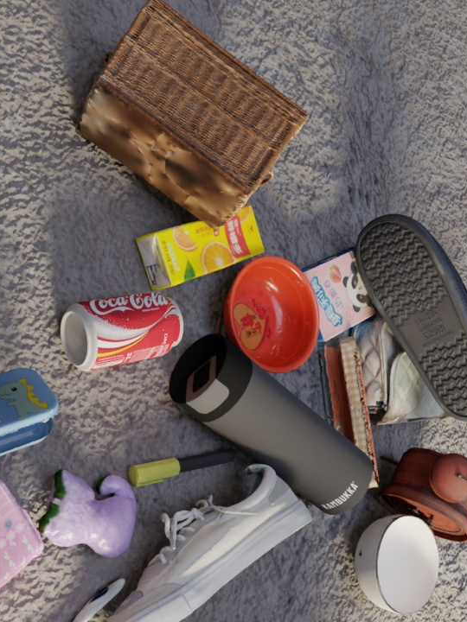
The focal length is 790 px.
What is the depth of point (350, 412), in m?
0.93
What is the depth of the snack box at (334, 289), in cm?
98.2
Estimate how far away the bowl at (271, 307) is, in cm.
88.5
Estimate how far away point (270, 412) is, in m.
0.81
